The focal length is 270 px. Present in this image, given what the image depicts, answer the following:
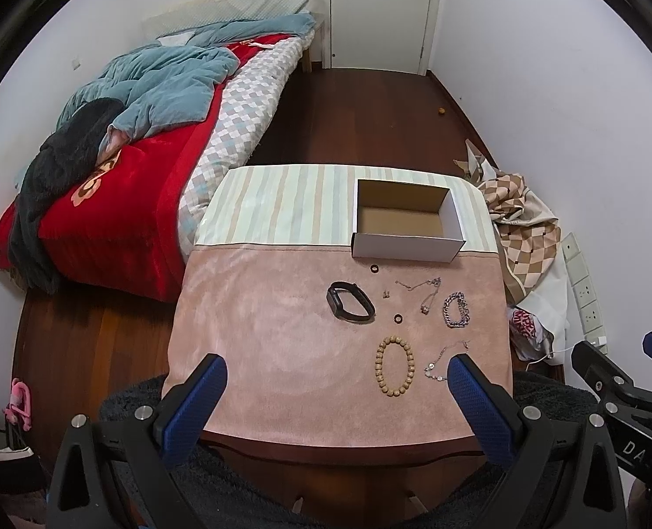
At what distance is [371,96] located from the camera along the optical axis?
5.383ft

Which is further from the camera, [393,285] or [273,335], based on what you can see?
[393,285]

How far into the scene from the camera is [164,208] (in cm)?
47.4

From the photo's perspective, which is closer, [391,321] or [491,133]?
[391,321]

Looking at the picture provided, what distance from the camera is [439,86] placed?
5.694 ft

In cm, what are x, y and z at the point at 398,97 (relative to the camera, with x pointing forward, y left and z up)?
(164.8, -51.9, 123.9)

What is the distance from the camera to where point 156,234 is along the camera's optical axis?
492 millimetres

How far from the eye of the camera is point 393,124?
1439 millimetres

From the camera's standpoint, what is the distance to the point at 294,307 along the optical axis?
416 mm

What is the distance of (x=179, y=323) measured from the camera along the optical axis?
1.323 feet

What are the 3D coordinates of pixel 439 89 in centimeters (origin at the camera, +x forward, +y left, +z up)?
(174.8, -92.8, 148.1)

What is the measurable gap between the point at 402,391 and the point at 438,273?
8.40 inches

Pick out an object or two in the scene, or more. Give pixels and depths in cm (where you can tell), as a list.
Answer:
- pink cloth (264, 331): 39.8 cm
- red blanket (115, 190): 50.0 cm
- wooden bead bracelet (395, 366)
- black band (350, 307)
- chunky silver chain bracelet (456, 310)
- empty white cardboard box (406, 247): 41.9 cm

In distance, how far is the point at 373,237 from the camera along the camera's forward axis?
398 millimetres

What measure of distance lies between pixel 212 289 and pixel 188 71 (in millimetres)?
804

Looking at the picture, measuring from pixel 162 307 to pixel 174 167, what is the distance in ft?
1.987

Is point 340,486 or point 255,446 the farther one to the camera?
point 340,486

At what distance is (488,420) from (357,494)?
2.685 feet
